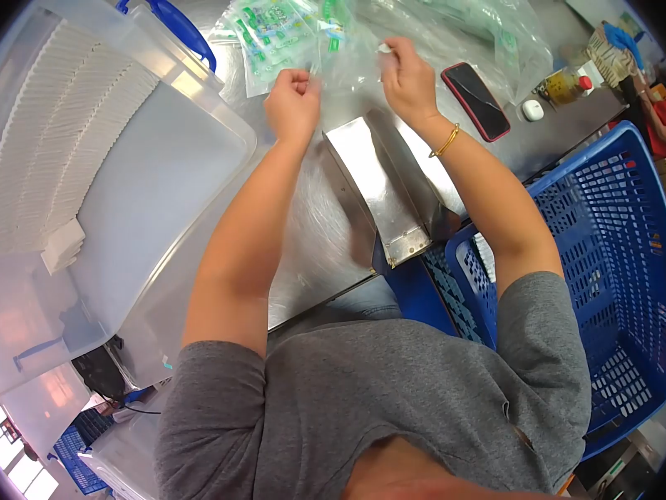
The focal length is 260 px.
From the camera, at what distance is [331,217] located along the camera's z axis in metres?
0.407

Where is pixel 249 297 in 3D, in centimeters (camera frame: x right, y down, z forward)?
(-8.6, 4.9, 25.0)

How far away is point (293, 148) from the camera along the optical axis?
0.939 ft

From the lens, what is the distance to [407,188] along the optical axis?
0.389 metres

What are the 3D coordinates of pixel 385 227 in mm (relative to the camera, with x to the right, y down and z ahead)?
(84, -37, 403)

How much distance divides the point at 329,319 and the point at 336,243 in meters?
0.137

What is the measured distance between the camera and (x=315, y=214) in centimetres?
40.8

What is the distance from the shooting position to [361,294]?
1.568 feet

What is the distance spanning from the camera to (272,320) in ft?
1.428

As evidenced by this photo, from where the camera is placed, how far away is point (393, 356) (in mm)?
239

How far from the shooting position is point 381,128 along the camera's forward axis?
14.30 inches

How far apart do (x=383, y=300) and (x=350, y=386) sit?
291 millimetres

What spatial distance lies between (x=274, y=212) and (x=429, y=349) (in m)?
0.220

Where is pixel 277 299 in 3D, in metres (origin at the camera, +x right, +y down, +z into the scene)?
(-0.097, 0.085, 0.432)

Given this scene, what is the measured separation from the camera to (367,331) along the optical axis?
0.280 metres

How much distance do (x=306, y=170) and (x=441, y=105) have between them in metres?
0.272
